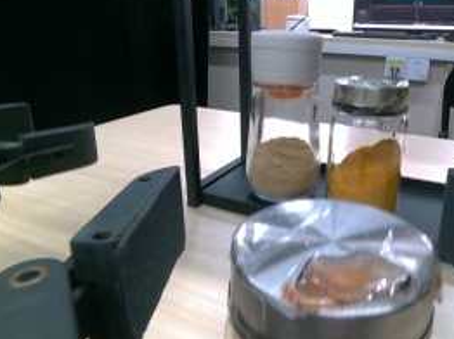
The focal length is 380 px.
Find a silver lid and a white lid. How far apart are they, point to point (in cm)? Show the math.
Silver lid: pixel (364, 95), depth ~ 25.9 cm
White lid: pixel (285, 51), depth ~ 27.4 cm
Gap in the image plane ~ 6.5 cm
Depth gap = 27.4 - 25.9 = 1.5 cm
Total distance = sqrt(gap in the image plane**2 + depth gap**2) = sqrt(6.5**2 + 1.5**2) = 6.7 cm
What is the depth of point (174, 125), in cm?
64.6
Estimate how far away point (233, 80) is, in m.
1.910
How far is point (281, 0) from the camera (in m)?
3.941
